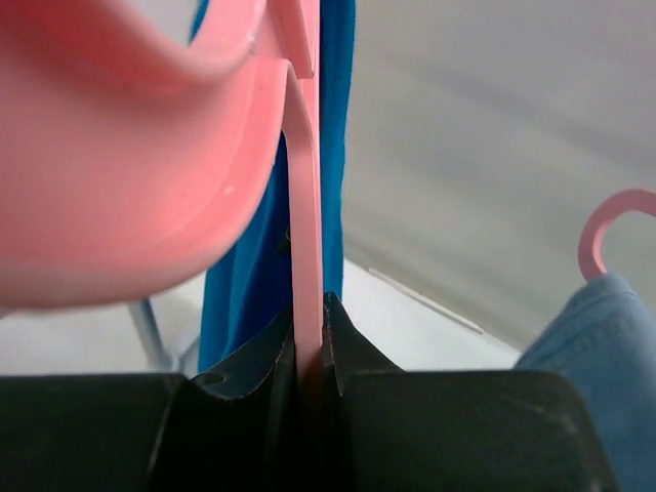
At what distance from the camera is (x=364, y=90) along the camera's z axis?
566mm

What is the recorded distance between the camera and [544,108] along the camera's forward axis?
0.466 meters

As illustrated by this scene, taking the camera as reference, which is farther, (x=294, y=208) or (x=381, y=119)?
(x=381, y=119)

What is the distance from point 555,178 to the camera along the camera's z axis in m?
0.509

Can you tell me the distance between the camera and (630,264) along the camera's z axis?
529 mm

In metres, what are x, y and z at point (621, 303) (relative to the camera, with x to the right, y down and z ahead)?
(0.199, 0.037, 0.273)

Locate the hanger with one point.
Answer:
(155,154)

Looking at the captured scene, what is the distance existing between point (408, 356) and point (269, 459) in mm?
632

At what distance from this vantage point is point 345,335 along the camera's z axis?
0.100 m

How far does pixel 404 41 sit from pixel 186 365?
1.744 feet

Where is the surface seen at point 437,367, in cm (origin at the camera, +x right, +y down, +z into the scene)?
(17.5, 19.3, 65.9)

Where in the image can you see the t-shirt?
[338,103]

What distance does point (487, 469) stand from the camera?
0.029 meters

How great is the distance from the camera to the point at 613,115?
438 mm

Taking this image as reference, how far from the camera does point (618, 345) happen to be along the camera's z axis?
10.14 inches

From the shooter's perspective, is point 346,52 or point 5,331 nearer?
point 346,52

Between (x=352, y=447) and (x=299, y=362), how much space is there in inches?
2.58

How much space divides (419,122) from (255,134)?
517 millimetres

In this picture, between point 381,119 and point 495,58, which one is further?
point 381,119
